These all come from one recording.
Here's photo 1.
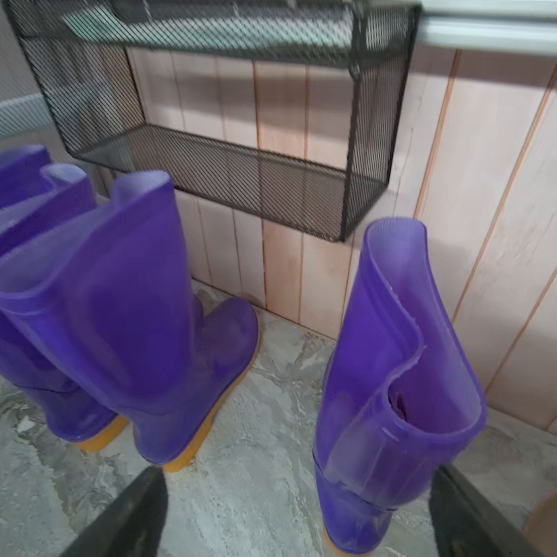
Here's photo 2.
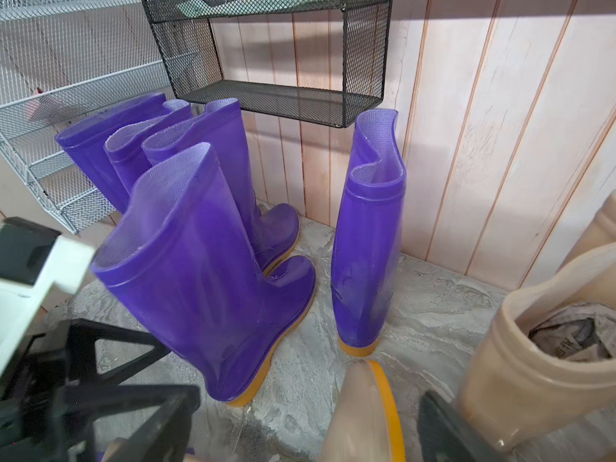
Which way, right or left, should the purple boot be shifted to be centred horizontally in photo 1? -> Left
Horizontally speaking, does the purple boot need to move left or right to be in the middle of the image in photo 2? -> Right
